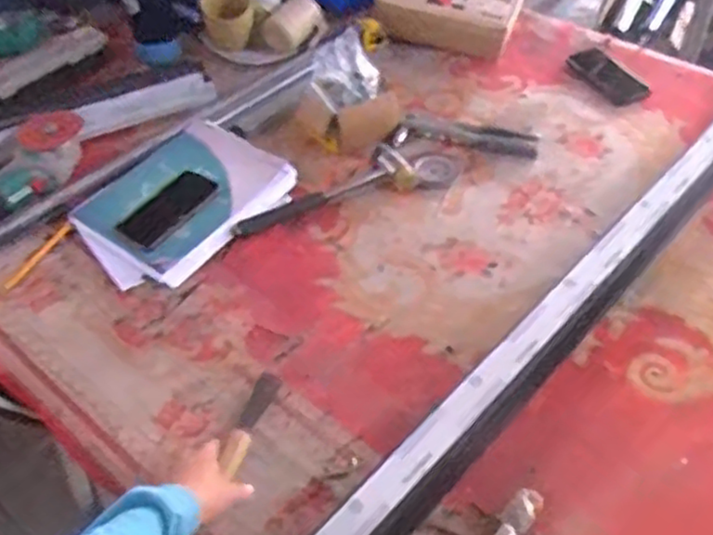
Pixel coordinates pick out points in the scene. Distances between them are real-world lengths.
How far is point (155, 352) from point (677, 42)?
2.112 meters

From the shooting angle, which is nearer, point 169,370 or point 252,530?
point 252,530

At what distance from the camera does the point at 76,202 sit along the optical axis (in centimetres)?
105.7

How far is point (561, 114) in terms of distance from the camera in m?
1.198

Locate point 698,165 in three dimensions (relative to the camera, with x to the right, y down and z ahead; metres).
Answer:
(0.504, -0.150, 1.013)

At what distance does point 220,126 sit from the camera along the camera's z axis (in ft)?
3.827

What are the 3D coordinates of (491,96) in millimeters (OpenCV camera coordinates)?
(245, -310, 1245)

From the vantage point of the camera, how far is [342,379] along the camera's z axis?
847mm

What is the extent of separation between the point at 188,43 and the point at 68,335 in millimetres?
652

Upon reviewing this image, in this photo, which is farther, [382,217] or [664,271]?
[382,217]

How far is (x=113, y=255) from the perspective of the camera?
0.987 m

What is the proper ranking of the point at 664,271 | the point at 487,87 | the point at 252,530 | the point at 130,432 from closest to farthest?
the point at 252,530
the point at 130,432
the point at 664,271
the point at 487,87

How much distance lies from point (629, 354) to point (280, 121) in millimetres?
644

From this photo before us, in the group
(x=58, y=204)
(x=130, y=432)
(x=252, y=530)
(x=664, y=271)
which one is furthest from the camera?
(x=58, y=204)

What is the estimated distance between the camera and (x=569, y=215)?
1042 mm

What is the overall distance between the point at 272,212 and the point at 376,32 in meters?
0.482

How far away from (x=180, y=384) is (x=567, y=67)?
922 millimetres

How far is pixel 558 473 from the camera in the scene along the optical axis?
761 mm

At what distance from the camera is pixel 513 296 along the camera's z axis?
0.942 meters

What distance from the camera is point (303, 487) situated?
0.760 m

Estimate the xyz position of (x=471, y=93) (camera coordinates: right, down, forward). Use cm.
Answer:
(20.9, -31.7, 125.1)

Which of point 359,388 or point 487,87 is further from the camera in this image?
point 487,87

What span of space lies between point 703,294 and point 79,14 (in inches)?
49.99
